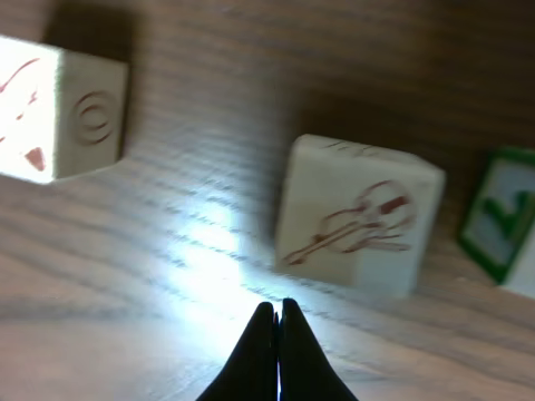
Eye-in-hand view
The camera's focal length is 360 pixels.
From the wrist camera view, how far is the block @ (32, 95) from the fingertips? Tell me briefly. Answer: The gap from the gripper tips to the block @ (32, 95) is around 0.080 meters.
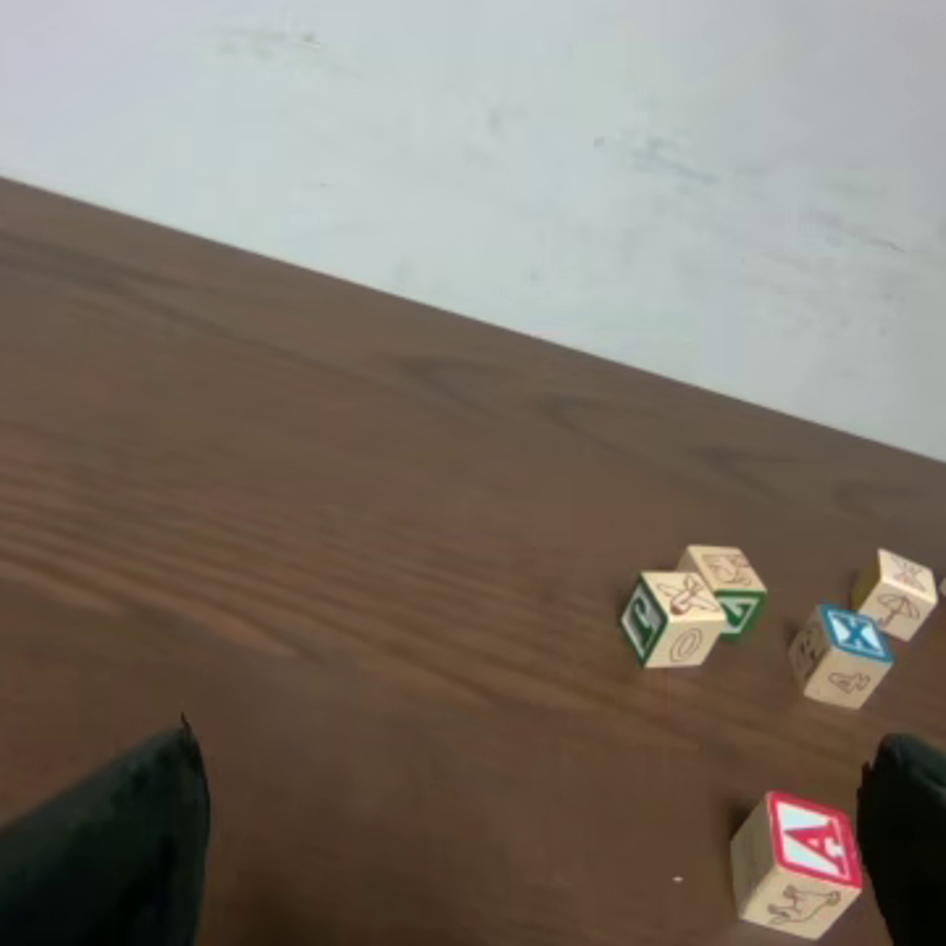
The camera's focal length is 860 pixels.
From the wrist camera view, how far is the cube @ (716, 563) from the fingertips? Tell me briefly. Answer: The gap from the gripper tips to the cube @ (716, 563) is around 0.306 meters.
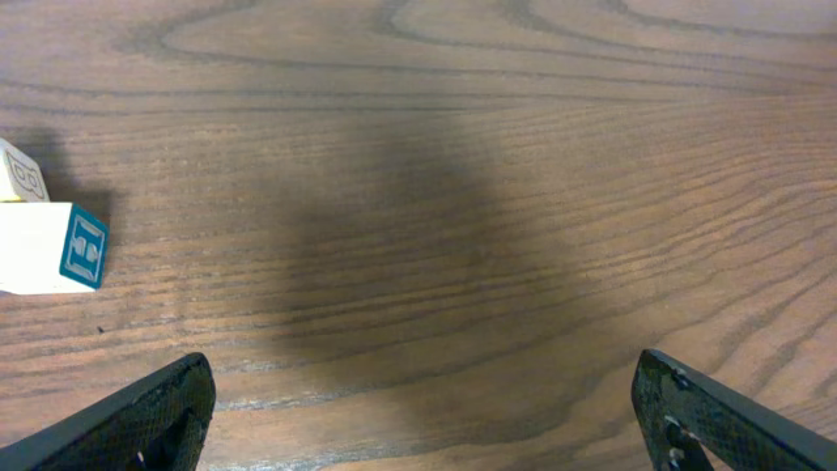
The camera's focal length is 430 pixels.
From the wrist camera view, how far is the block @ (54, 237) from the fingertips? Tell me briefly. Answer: The gap from the gripper tips to the block @ (54, 237) is around 0.157 meters.
